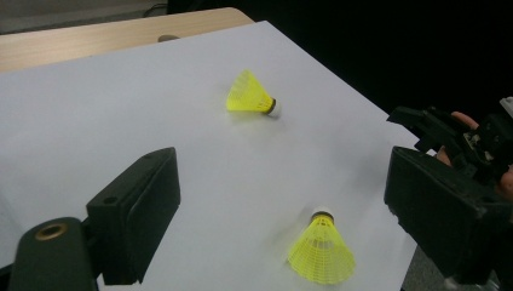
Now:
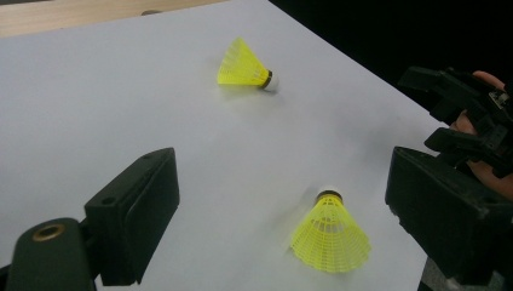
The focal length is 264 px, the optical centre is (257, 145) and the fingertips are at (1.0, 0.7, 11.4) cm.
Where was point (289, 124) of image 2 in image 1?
[290, 148]
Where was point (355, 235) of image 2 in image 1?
[342, 253]
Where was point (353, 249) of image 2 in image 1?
[341, 264]
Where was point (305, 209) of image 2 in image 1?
[301, 226]
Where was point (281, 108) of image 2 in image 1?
[283, 133]
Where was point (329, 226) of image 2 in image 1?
[321, 242]
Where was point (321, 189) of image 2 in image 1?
[315, 210]
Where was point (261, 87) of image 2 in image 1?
[266, 113]
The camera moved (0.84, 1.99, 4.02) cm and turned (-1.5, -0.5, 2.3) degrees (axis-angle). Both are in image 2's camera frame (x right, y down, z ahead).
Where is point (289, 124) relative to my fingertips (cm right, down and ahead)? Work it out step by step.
Match in image 1: (290, 148)
Lens distortion: small
Corrected for the turn = (290, 148) rotated by (1.5, 0.5, -2.3) degrees = (292, 140)
Shift in y = 140 − 124 = 16 px
Pixels from centre = 140 − 145 = -5 px
Depth = (focal length × move down − pixels from centre × move ahead) / shift = (264 × 1.99 − (-5) × 4.02) / 16 = (525.36 − (-20.1)) / 16 = 545.46 / 16 = 34.1 cm
Right of the camera = (x − centre x) × depth / focal length = (289 − 257) × 34.1 / 264 = 4.1 cm
Down from the camera = (y − centre y) × depth / focal length = (124 − 145) × 34.1 / 264 = -2.7 cm
Offset = (right, down, depth) − fingertips = (4.1, -2.7, 34.1) − (1.0, 0.7, 11.4) = (3.1, -3.4, 22.7) cm
Would the fingertips close on that exact spot? no
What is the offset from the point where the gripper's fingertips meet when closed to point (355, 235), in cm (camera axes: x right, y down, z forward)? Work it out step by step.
Match in image 1: (342, 253)
Lens distortion: small
Corrected for the turn = (342, 253) rotated by (1.5, 0.5, -2.3) degrees = (348, 242)
Shift in x = 348 − 355 = -7 px, too small to triangulate
Estimated depth ≈ 22.2 cm
Right of the camera = (x − centre x) × depth / focal length = (355 − 257) × 22.2 / 264 = 8.2 cm
Down from the camera = (y − centre y) × depth / focal length = (235 − 145) × 22.2 / 264 = 7.6 cm
Offset = (right, down, depth) − fingertips = (8.2, 7.6, 22.2) − (1.0, 0.7, 11.4) = (7.2, 6.9, 10.8) cm
Would the fingertips close on that exact spot? no
